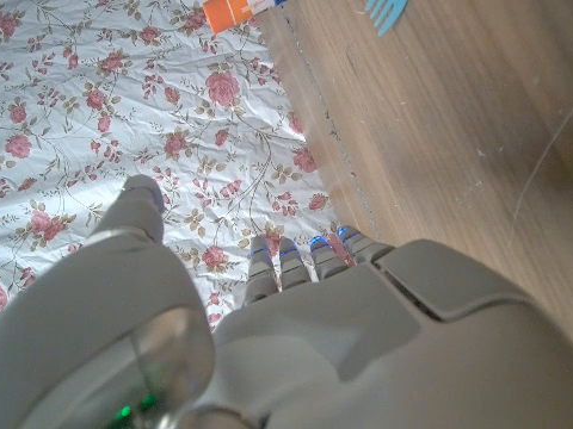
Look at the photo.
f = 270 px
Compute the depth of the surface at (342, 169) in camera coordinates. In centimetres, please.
41.1 centimeters

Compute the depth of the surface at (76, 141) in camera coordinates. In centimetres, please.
69.1 centimeters

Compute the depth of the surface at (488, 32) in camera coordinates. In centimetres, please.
10.7 centimeters

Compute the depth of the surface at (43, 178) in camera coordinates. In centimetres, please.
68.4 centimeters

